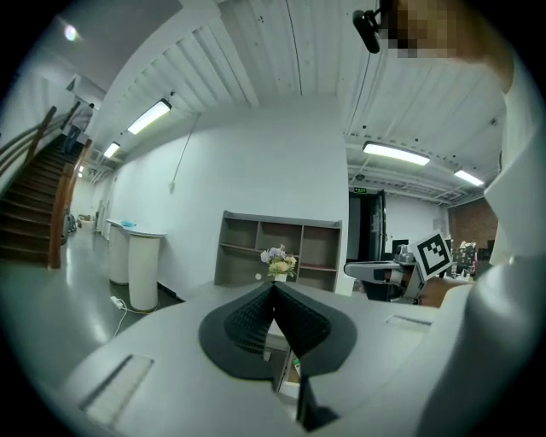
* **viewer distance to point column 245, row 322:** 6.7 cm
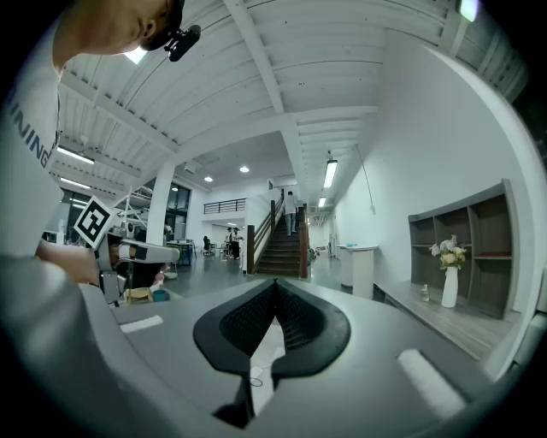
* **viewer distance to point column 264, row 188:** 537.5 cm
